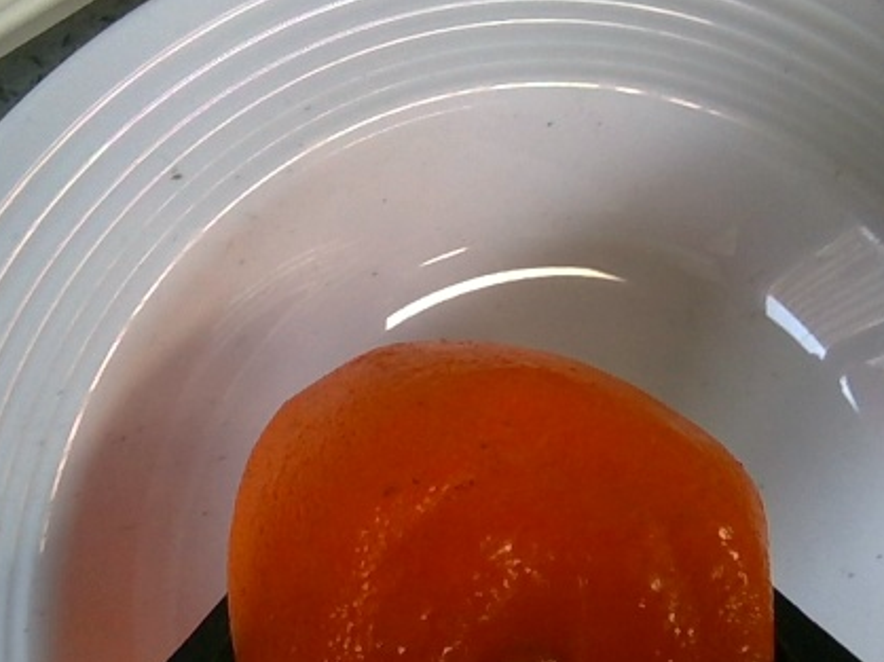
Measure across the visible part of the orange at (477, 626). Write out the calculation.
Real size ~ 5.2 cm
Endpoints: (233, 626), (770, 626)
Apparent size = 770 - 233 = 537 px
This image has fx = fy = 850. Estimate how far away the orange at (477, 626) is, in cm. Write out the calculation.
Distance from the camera = focal length * real size / apparent size = 850 * 5.2 / 537 = 8.2 cm
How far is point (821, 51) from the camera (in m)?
0.134
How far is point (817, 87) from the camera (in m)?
0.135
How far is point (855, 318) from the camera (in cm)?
14.5
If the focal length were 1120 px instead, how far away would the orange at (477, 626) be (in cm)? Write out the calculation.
Distance from the camera = focal length * real size / apparent size = 1120 * 5.2 / 537 = 10.8 cm
